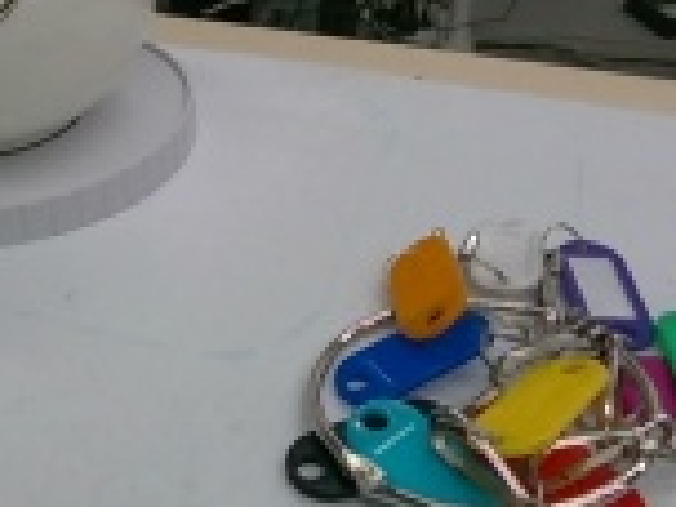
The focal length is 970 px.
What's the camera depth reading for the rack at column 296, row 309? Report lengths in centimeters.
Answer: rack not found
